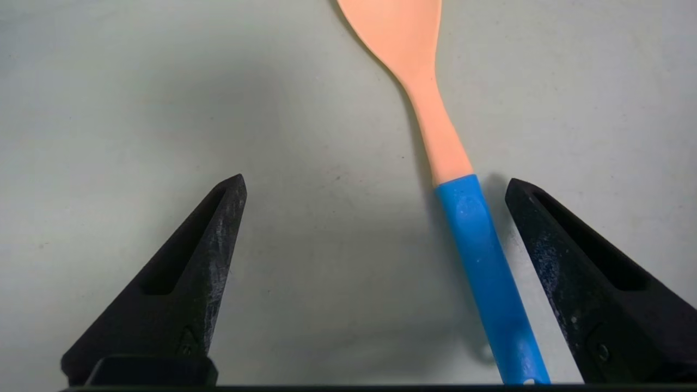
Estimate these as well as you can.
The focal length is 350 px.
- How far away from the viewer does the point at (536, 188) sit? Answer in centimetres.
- About 11.0 centimetres.
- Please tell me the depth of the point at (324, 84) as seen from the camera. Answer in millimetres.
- About 141 millimetres.
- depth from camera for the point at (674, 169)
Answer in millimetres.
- About 129 millimetres.
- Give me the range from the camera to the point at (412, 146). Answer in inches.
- About 5.4 inches.
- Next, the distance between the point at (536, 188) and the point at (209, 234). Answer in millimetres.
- About 98 millimetres.
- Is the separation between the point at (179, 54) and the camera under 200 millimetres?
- Yes.
